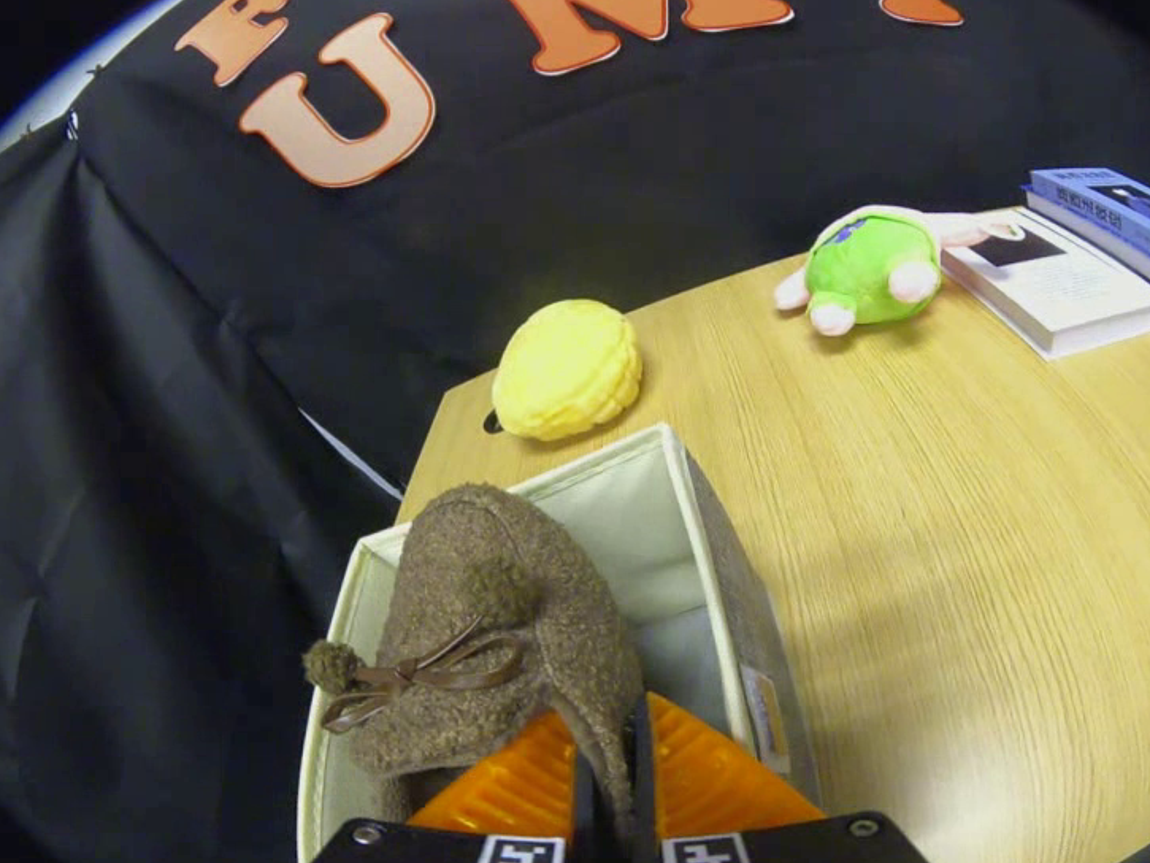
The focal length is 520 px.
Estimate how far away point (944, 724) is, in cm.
21.1
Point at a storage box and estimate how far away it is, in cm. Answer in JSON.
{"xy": [635, 502], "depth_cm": 23.8}
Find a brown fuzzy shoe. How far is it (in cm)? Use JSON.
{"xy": [422, 713], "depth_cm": 12.0}
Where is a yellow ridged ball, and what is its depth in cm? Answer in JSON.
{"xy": [563, 387], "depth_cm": 46.1}
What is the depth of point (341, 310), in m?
0.759
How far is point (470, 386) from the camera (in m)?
0.752
